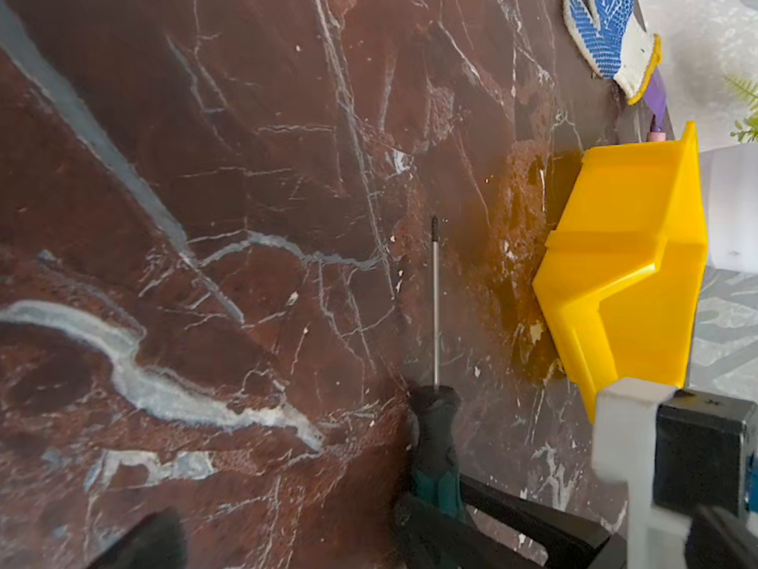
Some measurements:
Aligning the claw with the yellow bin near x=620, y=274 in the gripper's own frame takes 112 millimetres to the right and 70 millimetres down.
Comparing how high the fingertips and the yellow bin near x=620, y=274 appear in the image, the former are lower.
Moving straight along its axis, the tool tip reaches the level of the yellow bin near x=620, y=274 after 207 millimetres.
